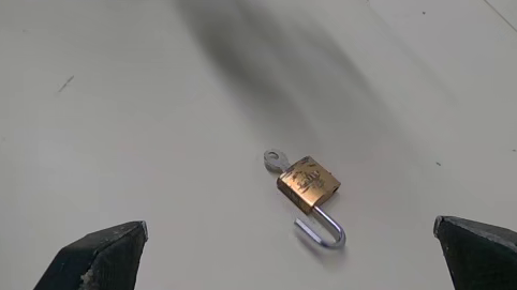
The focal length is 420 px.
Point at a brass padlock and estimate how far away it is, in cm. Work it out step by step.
Pixel: (305, 181)
Edges: (296, 161), (339, 247)
Size in the image = √((339 - 296)² + (247 - 161)²) = 96 px
Real size ≈ 4.9 cm
Depth = focal length · real size / size in the image = 420 · 4.9 / 96 = 21.4 cm
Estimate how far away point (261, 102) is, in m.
0.245
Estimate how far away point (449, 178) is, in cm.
23.4
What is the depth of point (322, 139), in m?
0.237
